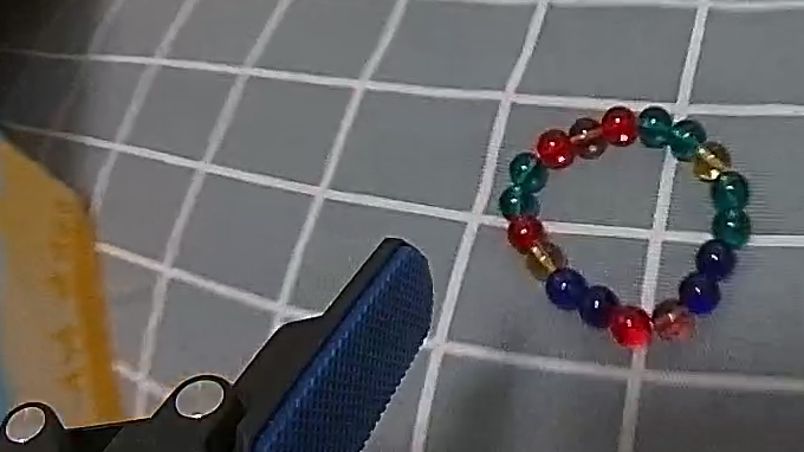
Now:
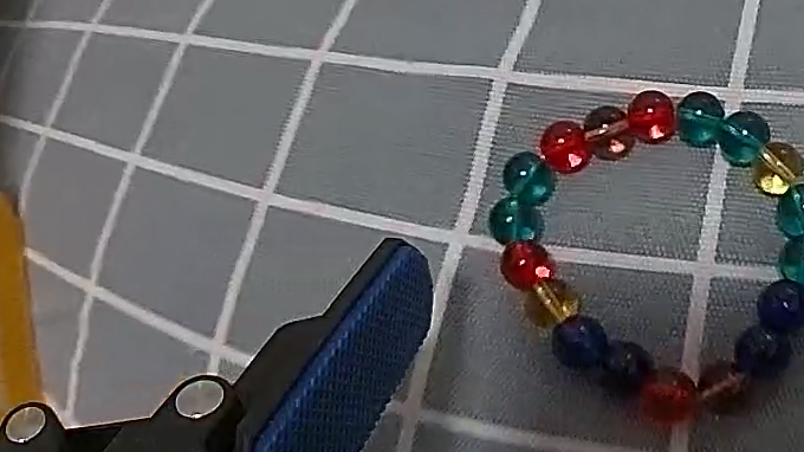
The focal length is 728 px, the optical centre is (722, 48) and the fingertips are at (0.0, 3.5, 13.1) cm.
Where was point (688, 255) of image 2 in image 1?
[646, 225]
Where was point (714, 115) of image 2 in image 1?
[665, 123]
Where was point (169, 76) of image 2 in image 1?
[232, 101]
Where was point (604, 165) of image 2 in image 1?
[584, 161]
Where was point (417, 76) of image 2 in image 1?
[441, 98]
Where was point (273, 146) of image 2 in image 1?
[326, 153]
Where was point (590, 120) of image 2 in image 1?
[573, 128]
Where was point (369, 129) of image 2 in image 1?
[403, 139]
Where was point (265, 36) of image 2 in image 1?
[314, 69]
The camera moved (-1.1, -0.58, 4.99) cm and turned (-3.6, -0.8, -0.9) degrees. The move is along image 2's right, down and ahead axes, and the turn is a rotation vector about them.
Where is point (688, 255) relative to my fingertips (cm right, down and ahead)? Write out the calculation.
Match in image 1: (646, 225)
Lens distortion: small
Without the rotation = (646, 225) rotated by (3.6, 0.8, 0.9) degrees = (655, 176)
Parallax in y = 176 - 255 = -79 px
Pixels from centre = 176 - 48 = 128 px
Depth = (focal length × move down - pixels from centre × move ahead) / parallax = (728 × (-0.58) - 128 × 4.99) / (-79) = (-422.24 - 638.72) / (-79) = -1060.96 / (-79) = 13.4 cm
Right of the camera = (x - centre x) × depth / focal length = (688 - 722) × 13.4 / 728 = -0.6 cm
Down from the camera = (y - centre y) × depth / focal length = (255 - 48) × 13.4 / 728 = 3.8 cm
Offset = (right, down, depth) - fingertips = (-0.6, 3.8, 13.4) - (0.0, 3.5, 13.1) = (-0.6, 0.3, 0.3) cm
Is that point where the fingertips would close? yes
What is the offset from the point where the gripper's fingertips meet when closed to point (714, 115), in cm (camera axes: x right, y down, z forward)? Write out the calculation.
Match in image 1: (665, 123)
Lens distortion: small
Without the rotation = (665, 123) rotated by (3.6, 0.8, 0.9) degrees = (675, 76)
Parallax in x = 675 - 714 = -39 px
Pixels from centre = 675 - 722 = -47 px
Depth = (focal length × move right - pixels from centre × move ahead) / parallax = (728 × (-1.1) - (-47) × 4.99) / (-39) = (-800.8 - (-234.53)) / (-39) = -566.27 / (-39) = 14.5 cm
Right of the camera = (x - centre x) × depth / focal length = (714 - 722) × 14.5 / 728 = -0.2 cm
Down from the camera = (y - centre y) × depth / focal length = (115 - 48) × 14.5 / 728 = 1.3 cm
Offset = (right, down, depth) - fingertips = (-0.2, 1.3, 14.5) - (0.0, 3.5, 13.1) = (-0.2, -2.2, 1.4) cm
Is that point where the fingertips would close? no
